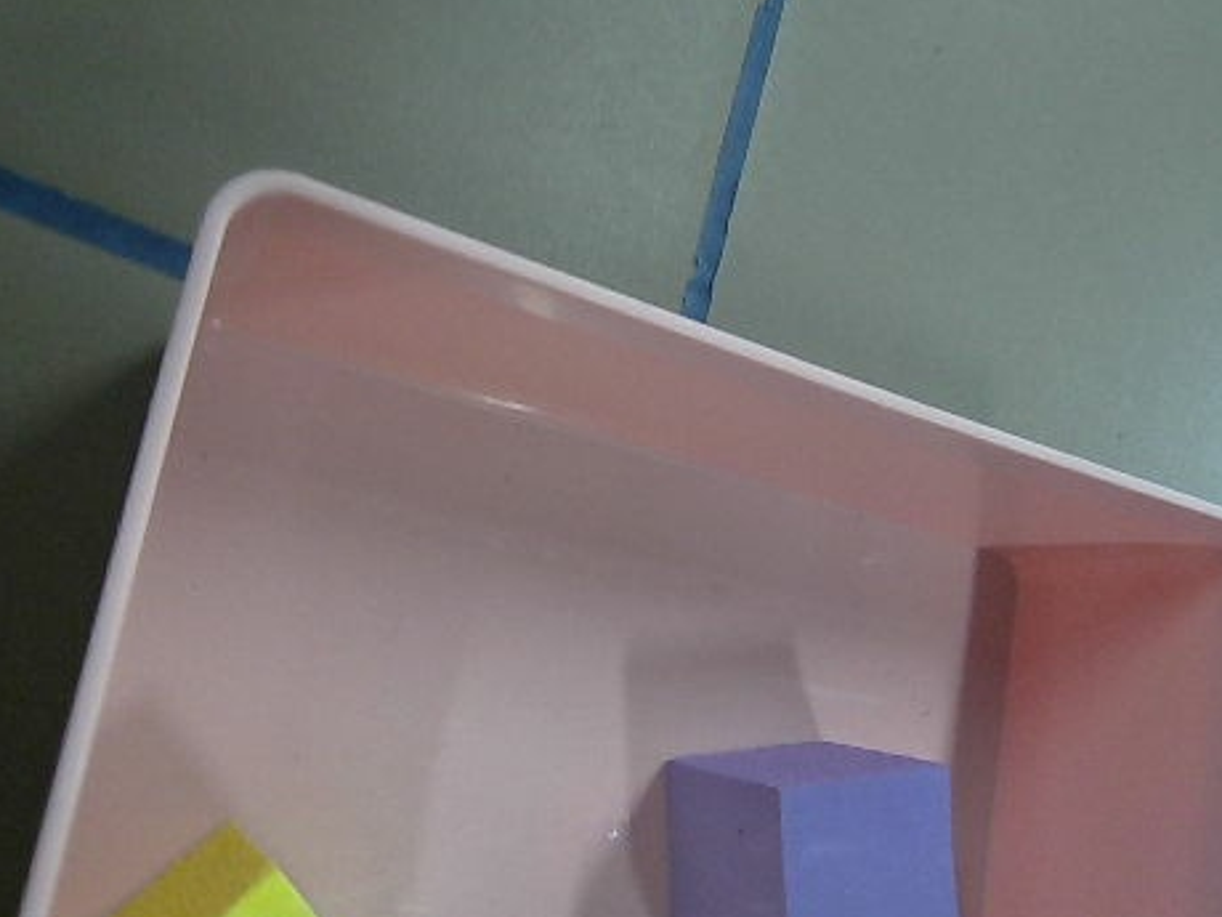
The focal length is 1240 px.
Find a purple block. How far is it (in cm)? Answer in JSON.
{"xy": [808, 873], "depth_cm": 32.7}
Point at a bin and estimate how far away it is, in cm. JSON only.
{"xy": [718, 344], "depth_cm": 28.2}
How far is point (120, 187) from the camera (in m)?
0.318
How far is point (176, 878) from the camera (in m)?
0.295
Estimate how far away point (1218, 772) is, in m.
0.378
